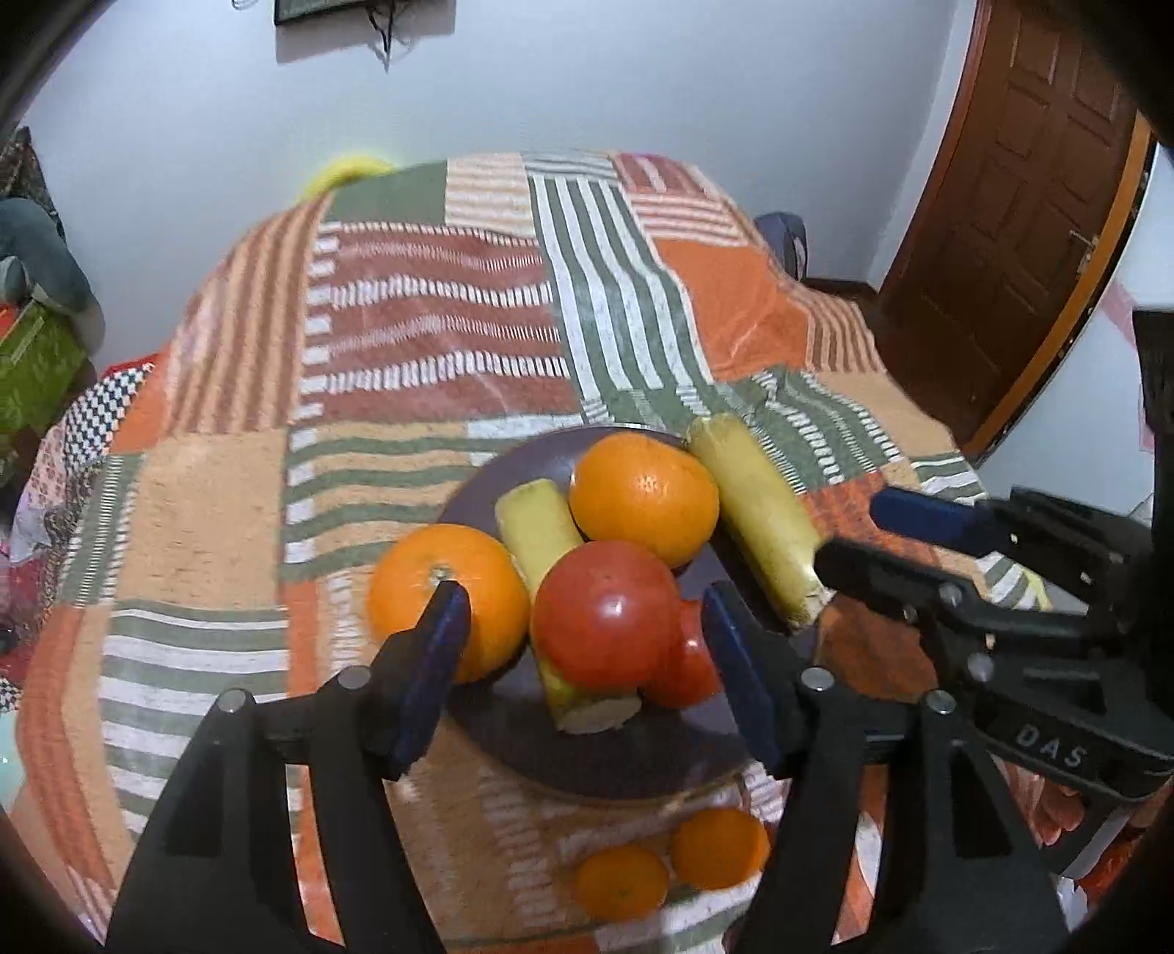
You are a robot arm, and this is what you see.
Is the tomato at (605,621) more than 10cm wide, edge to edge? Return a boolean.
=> False
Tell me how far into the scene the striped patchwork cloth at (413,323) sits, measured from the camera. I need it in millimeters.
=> Close to 286mm.
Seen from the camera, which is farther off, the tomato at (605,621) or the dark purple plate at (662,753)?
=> The dark purple plate.
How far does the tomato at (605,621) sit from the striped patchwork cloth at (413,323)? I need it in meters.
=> About 0.250m, straight-line.
